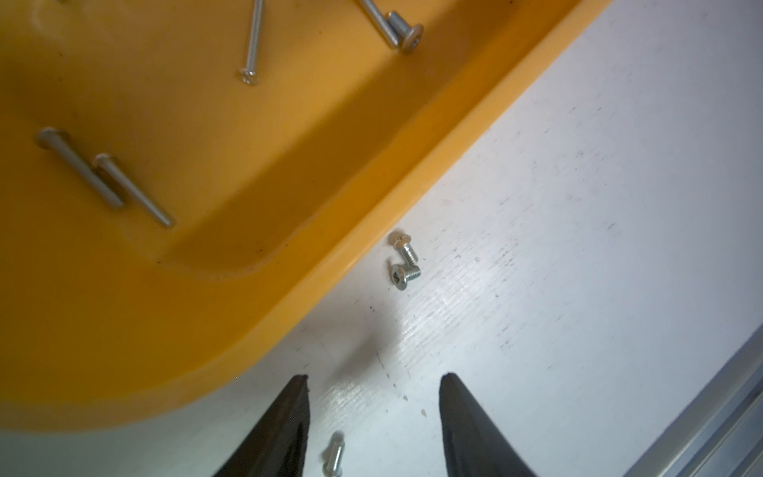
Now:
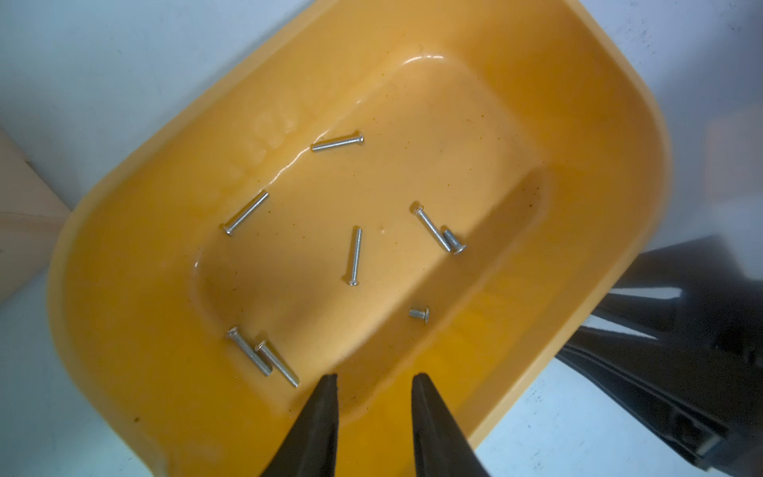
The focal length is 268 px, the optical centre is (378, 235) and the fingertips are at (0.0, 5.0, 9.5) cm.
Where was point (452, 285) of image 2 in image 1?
[401, 100]
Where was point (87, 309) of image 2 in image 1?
out of view
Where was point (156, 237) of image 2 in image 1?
out of view
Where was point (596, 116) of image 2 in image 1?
out of view
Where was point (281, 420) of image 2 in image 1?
[147, 274]
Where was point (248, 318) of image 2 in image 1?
[86, 128]
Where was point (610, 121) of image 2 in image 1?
out of view
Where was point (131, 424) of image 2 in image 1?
out of view
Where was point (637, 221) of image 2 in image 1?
out of view
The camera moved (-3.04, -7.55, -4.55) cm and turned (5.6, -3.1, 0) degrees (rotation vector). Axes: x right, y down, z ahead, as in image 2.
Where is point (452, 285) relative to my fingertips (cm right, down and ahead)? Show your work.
Same point in image 1: (401, 100)
Lens distortion: small
Corrected for the turn = (401, 100) rotated by (-5.6, 3.1, 0) degrees = (414, 131)
Disparity in y = 131 - 285 = -154 px
Pixels from centre = 131 - 235 = -104 px
Depth = (focal length * move down - pixels from centre * move ahead) / disparity = (268 * (-7.55) - (-104) * (-4.55)) / (-154) = (-2023.4 - 473.2) / (-154) = -2496.6 / (-154) = 16.2 cm
Right of the camera = (x - centre x) * depth / focal length = (452 - 378) * 16.2 / 268 = 4.5 cm
Down from the camera = (y - centre y) * depth / focal length = (285 - 235) * 16.2 / 268 = 3.0 cm
From the fingertips = (right, down, depth) - fingertips = (4.5, 3.0, 16.2) - (0.0, 5.0, 9.5) = (4.5, -2.0, 6.7) cm
Between the fingers? no
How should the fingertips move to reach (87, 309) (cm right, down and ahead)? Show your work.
Same point in image 1: out of view, so can't triangulate
Depth: about 10.3 cm
Right of the camera = (x - centre x) * depth / focal length = (87 - 378) * 10.3 / 268 = -11.2 cm
Down from the camera = (y - centre y) * depth / focal length = (309 - 235) * 10.3 / 268 = 2.8 cm
From the fingertips = (right, down, depth) - fingertips = (-11.2, 2.8, 10.3) - (0.0, 5.0, 9.5) = (-11.2, -2.2, 0.8) cm
Between the fingers? no
